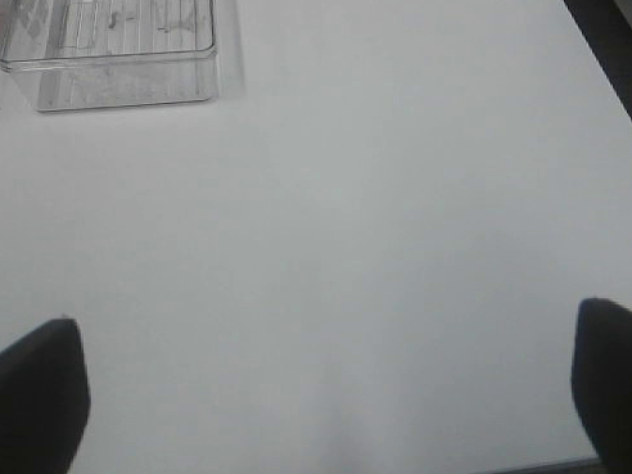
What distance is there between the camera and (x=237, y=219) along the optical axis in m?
0.392

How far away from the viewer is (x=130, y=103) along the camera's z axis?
43.1cm

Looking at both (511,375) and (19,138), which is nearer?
(511,375)

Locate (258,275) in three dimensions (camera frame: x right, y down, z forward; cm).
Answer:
(-3.3, 2.2, 37.3)

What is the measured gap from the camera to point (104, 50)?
18.21 inches

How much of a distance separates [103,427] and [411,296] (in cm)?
17.5

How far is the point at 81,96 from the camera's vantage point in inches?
16.57

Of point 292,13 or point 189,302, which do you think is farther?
point 292,13

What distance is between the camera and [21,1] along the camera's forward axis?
0.424m

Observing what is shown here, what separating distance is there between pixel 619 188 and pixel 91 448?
13.55 inches

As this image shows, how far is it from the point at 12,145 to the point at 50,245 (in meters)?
0.084

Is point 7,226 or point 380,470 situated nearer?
point 380,470

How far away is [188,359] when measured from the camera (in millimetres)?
346

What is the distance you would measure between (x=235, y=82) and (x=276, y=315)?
0.591 feet

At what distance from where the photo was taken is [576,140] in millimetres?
433

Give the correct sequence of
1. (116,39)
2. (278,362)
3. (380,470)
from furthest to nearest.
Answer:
(116,39), (278,362), (380,470)

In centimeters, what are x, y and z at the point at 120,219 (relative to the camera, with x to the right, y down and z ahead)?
(-11.8, -1.1, 38.9)

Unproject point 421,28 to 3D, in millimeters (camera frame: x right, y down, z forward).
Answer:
(82, -161, 486)

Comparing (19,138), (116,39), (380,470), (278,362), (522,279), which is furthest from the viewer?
(116,39)

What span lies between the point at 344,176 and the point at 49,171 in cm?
18.6

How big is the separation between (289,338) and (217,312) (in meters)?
0.043

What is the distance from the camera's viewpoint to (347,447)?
32.7cm

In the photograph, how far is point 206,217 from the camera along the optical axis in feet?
1.284
